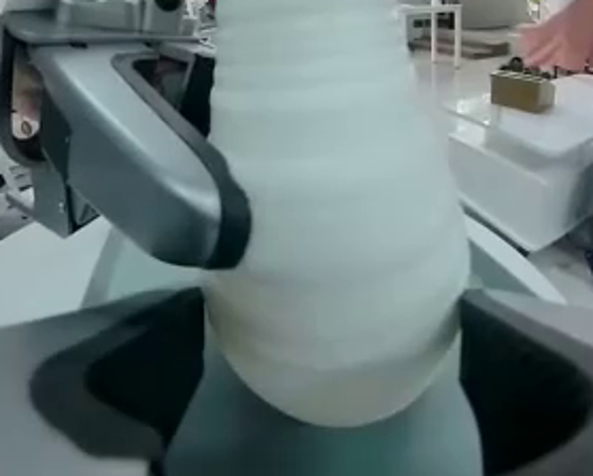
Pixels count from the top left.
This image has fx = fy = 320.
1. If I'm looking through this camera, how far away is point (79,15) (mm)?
Roughly 98 millimeters.
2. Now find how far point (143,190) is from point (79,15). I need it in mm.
It's about 94 millimeters.
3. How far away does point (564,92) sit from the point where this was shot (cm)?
It's about 94.6 centimeters away.
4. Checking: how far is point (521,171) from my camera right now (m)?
Its depth is about 0.818 meters.
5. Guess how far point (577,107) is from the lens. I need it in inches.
Approximately 32.8 inches.
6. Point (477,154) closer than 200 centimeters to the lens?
Yep.
